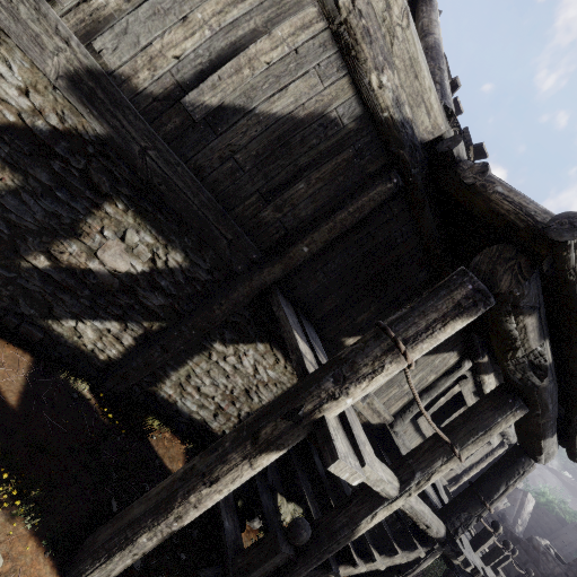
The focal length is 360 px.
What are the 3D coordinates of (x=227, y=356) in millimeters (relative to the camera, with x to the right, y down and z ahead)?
(-899, 1009, 5325)

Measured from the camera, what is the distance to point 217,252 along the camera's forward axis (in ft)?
14.6

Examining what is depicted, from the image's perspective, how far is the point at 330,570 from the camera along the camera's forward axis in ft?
15.1

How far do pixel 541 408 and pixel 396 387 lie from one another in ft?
9.75

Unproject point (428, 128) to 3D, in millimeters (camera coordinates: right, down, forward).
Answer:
(1763, -2010, 4571)

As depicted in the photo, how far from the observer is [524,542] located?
44.9ft

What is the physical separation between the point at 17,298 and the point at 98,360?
3.95ft

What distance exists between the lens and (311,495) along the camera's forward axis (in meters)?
5.69

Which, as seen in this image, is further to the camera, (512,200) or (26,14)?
(512,200)

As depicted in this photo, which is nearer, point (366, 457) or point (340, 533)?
point (366, 457)

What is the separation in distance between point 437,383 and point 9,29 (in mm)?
8123

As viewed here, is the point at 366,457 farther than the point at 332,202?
No

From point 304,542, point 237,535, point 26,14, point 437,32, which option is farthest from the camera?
point 437,32

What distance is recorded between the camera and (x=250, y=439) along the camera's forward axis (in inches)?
122

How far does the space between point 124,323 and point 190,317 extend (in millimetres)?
793

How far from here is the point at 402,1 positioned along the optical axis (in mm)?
3833

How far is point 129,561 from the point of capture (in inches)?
125

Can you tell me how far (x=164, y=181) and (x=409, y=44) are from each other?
308 cm

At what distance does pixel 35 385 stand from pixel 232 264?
262 centimetres

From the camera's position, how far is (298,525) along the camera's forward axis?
427cm

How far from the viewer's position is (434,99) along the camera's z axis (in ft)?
14.6

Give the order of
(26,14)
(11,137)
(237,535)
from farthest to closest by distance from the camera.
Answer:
(237,535) → (11,137) → (26,14)

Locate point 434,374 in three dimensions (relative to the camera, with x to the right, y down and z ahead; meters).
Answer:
(3.01, 1.79, 7.41)
